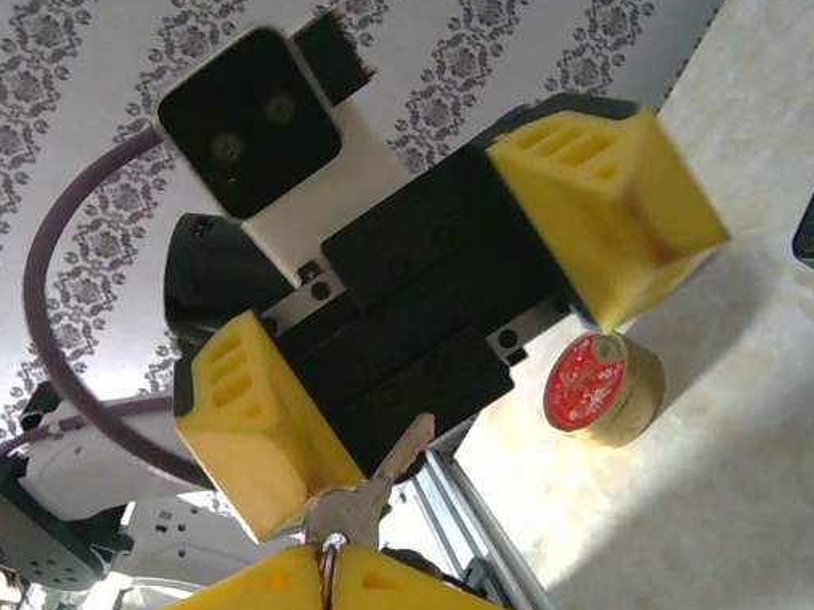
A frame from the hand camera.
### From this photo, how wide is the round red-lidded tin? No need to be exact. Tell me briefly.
Edge to edge, the round red-lidded tin spans 10 centimeters.

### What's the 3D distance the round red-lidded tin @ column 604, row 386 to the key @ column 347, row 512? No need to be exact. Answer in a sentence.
From the round red-lidded tin @ column 604, row 386 to the key @ column 347, row 512 it is 47 centimeters.

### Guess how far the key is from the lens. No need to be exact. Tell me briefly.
The key is at a depth of 10 centimeters.

